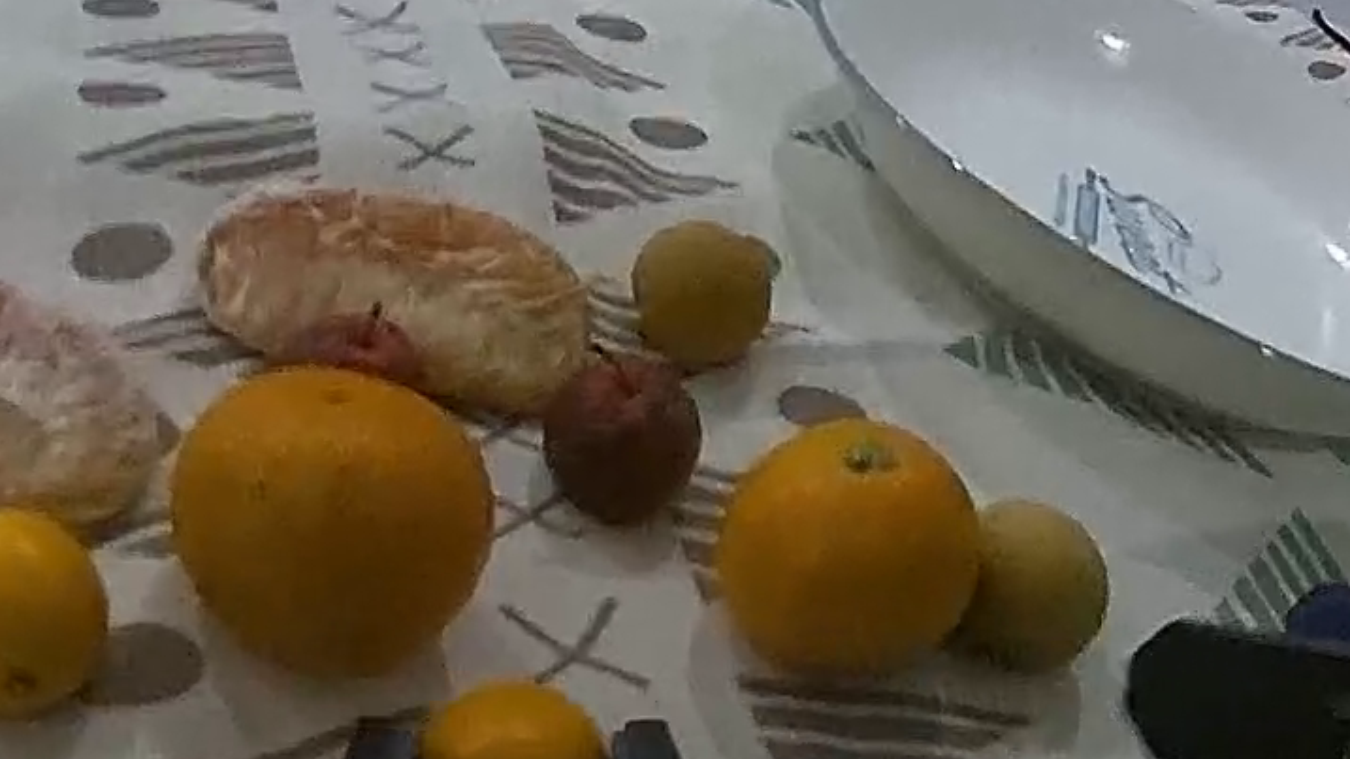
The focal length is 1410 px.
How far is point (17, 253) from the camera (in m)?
0.24
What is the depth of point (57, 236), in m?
0.24
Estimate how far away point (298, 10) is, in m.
0.33
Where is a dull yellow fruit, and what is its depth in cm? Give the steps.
Location: (1042, 588)
Endpoints: (1023, 667), (1053, 508)
Size in the image = √((1053 - 1023)² + (667 - 508)²) = 162 px
Real size ≈ 2.6 cm
Distance from the camera = focal length · real size / size in the image = 1410 · 2.6 / 162 = 22.6 cm
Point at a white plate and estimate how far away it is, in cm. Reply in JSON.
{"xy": [1115, 153], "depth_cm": 36.9}
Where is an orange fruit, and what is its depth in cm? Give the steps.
Location: (330, 511)
Endpoints: (181, 446), (472, 592)
Size in the image = √((472 - 181)² + (592 - 446)²) = 326 px
Real size ≈ 4.2 cm
Distance from the camera = focal length · real size / size in the image = 1410 · 4.2 / 326 = 18.2 cm
